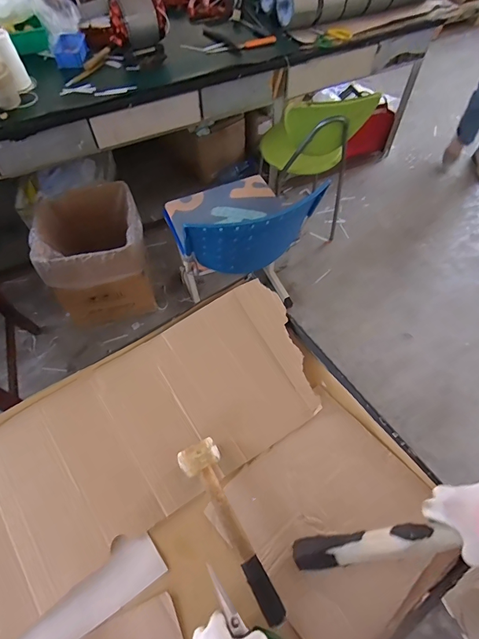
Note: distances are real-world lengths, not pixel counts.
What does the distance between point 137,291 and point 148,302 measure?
0.251 feet

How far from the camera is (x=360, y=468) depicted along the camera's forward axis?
2.030 feet

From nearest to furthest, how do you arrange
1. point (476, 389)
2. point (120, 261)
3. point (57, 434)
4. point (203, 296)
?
point (57, 434), point (120, 261), point (476, 389), point (203, 296)

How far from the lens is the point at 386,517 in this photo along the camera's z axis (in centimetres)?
57.9

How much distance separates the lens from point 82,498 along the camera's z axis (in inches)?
23.77

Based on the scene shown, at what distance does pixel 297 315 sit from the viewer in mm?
1694

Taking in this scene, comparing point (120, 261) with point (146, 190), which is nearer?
point (120, 261)

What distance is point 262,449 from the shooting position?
2.105 feet

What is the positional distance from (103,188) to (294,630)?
4.964 feet

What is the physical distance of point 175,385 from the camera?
2.292ft

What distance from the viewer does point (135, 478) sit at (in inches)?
24.63

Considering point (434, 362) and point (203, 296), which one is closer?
point (434, 362)

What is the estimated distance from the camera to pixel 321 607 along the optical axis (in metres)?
0.54

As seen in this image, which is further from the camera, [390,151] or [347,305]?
[390,151]

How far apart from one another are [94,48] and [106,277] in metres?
0.93

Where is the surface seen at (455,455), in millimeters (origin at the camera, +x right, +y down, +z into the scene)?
(816, 514, 1448)

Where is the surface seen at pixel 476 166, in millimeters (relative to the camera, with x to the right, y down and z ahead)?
(1429, -918, 2307)

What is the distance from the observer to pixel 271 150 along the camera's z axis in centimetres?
161.2

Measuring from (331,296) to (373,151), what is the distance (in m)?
1.05

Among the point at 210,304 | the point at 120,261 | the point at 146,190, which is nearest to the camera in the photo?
the point at 210,304

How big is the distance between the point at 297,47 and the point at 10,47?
3.395 ft

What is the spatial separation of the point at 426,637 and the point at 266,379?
1.11 meters

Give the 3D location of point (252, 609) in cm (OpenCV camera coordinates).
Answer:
(1.8, 39.8, 52.6)
